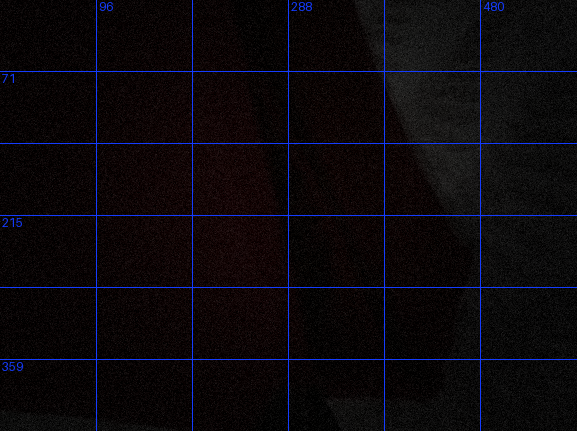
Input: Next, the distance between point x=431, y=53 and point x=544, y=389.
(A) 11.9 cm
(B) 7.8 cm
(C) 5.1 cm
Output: (B)
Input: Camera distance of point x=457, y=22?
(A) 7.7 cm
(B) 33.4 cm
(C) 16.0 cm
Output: (C)
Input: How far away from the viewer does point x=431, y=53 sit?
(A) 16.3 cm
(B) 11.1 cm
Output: (A)
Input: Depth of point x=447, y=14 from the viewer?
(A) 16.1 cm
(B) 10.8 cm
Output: (A)
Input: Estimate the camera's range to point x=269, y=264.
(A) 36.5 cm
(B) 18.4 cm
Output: (B)
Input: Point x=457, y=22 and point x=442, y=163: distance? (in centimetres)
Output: 2.9 cm
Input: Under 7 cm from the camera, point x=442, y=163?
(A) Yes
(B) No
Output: (B)
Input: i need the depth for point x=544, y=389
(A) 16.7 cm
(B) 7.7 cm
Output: (A)
